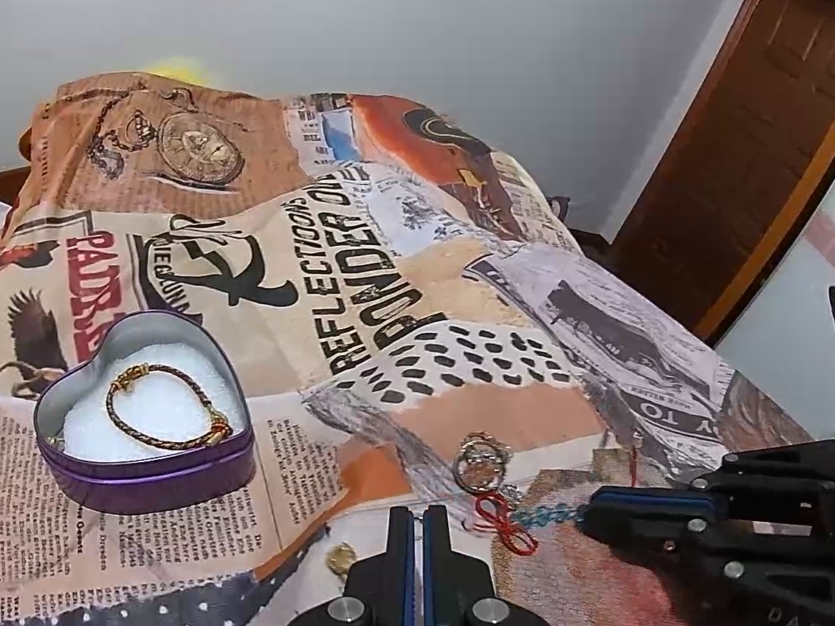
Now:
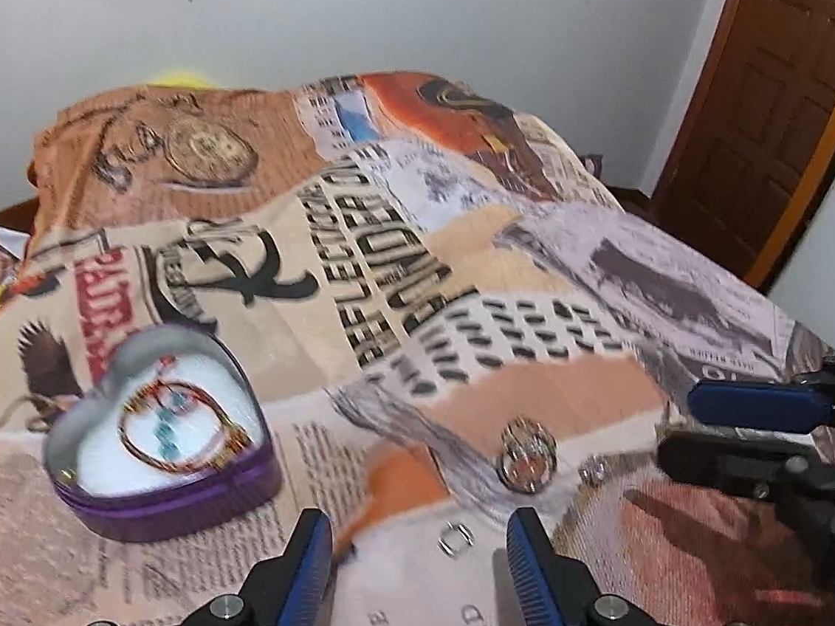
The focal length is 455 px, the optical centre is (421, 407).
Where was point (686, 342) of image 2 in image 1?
[629, 380]
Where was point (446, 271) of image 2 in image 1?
[416, 295]
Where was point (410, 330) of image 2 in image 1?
[381, 345]
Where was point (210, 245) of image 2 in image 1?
[197, 242]
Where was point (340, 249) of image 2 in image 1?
[320, 263]
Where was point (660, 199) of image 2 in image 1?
[621, 245]
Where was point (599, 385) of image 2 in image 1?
[546, 410]
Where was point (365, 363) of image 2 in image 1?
[336, 370]
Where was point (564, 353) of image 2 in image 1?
[517, 380]
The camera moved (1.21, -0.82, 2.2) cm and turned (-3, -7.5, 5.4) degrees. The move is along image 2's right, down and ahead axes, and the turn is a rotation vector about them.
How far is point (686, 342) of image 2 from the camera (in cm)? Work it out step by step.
Same point in image 1: (629, 380)
Lens distortion: too large to triangulate
Depth by eye ≈ 26.0 cm
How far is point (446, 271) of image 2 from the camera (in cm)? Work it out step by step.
Same point in image 1: (416, 295)
Lens distortion: small
Without the rotation = (416, 295) rotated by (3, 7.5, -5.4) degrees = (464, 267)
Parallax in x = 464 - 446 = 18 px
Pixels from centre = 464 - 421 = 43 px
Depth = (focal length × move right - pixels from centre × move ahead) / parallax = (455 × 1.21 - 43 × 2.2) / 18 = (550.55 - 94.6) / 18 = 455.95 / 18 = 25.3 cm
